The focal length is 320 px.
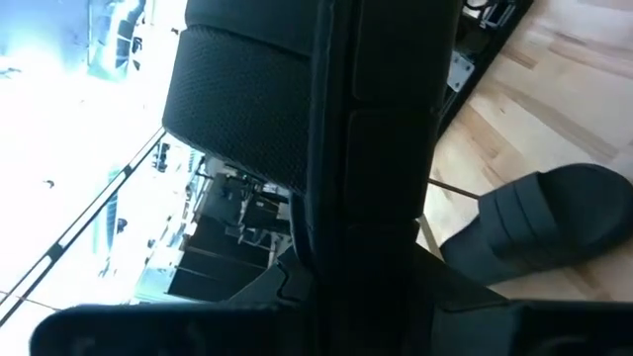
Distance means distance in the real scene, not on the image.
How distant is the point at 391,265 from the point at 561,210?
0.347 m

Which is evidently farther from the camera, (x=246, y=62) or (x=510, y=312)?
(x=246, y=62)

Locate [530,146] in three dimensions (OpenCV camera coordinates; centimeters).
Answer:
(29.9, -4.8, 45.0)

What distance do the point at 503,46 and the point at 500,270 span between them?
419mm

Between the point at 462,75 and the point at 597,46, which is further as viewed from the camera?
the point at 462,75

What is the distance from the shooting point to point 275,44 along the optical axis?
0.244ft

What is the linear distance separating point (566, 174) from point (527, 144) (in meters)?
0.123

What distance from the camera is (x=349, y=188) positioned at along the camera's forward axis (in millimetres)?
71

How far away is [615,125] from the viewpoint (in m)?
0.352

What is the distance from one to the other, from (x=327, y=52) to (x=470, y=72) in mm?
629

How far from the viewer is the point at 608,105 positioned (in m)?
0.367

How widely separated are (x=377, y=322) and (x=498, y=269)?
0.359 meters

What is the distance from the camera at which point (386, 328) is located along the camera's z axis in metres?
0.075

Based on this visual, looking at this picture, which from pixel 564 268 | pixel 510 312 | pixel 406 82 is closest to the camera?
pixel 510 312

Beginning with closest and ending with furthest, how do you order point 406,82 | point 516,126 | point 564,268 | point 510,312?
point 510,312, point 406,82, point 564,268, point 516,126

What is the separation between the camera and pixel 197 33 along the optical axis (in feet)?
0.267

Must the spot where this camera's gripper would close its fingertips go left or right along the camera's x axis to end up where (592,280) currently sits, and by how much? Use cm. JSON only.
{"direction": "right", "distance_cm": 24.9}

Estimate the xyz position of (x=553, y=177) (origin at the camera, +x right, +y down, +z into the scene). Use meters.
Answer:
(0.261, -0.004, 0.354)

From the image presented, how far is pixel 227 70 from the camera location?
0.259 ft

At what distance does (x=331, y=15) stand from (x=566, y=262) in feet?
1.234

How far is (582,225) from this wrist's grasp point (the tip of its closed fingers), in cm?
32.1

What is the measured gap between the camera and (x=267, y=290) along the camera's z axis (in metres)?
0.061

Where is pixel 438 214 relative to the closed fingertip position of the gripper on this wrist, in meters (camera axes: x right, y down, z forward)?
(0.203, 0.040, 0.463)

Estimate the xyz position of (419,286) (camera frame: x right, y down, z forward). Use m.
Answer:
(0.020, 0.021, 0.065)

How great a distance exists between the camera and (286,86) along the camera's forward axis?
7.5 centimetres

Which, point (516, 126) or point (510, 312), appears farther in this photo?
point (516, 126)

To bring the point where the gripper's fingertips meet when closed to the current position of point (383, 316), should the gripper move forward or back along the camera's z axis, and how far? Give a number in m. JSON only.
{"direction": "back", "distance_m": 0.034}
